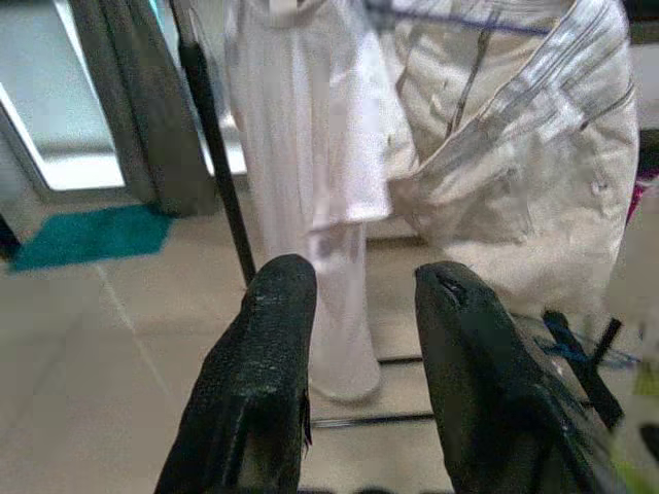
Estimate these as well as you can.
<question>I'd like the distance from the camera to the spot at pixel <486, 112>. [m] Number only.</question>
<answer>0.418</answer>
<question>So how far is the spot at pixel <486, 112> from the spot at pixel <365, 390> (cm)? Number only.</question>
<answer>55.4</answer>
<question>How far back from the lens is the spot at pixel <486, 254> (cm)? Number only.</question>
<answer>58.5</answer>
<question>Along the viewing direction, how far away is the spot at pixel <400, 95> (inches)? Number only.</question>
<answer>22.6</answer>
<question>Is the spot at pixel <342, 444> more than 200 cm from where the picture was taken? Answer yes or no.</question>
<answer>No</answer>
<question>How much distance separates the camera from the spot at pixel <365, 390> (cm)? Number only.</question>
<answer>78.3</answer>
